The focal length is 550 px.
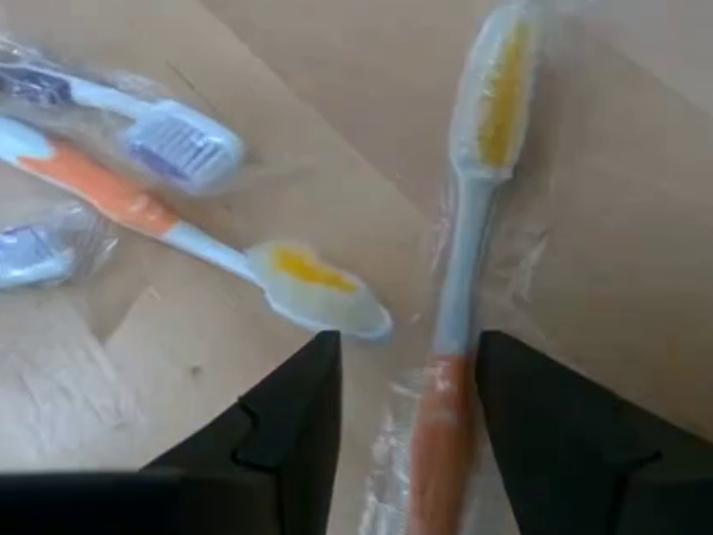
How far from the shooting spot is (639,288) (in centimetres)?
9.5

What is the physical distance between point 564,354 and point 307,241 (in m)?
0.060

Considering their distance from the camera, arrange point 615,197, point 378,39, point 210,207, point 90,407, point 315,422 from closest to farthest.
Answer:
point 315,422
point 615,197
point 378,39
point 210,207
point 90,407

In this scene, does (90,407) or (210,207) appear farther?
(90,407)

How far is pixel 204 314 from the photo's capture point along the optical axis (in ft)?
0.462

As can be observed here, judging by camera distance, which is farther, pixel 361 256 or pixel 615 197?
pixel 361 256

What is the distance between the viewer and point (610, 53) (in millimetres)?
96

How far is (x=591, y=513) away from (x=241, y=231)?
9.8cm

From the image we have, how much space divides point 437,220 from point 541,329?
0.096 ft

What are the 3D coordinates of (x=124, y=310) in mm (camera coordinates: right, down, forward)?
(-65, 12, 154)

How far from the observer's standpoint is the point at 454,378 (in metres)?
0.108

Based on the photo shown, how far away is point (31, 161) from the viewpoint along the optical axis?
0.162m

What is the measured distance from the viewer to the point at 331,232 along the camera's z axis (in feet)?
0.405

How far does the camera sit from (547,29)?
4.01 inches

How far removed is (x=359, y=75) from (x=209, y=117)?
4.3cm

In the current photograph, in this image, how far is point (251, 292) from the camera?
13.4 centimetres

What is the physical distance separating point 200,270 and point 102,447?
6.4 centimetres

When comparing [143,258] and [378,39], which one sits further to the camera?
[143,258]

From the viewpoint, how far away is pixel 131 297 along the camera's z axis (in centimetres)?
15.3

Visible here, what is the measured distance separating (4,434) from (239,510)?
176mm

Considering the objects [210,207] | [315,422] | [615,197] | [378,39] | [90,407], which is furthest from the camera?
[90,407]

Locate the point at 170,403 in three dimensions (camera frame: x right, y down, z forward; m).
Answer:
(-0.049, 0.036, 0.147)

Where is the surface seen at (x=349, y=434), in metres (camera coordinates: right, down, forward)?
(-0.001, 0.037, 0.122)
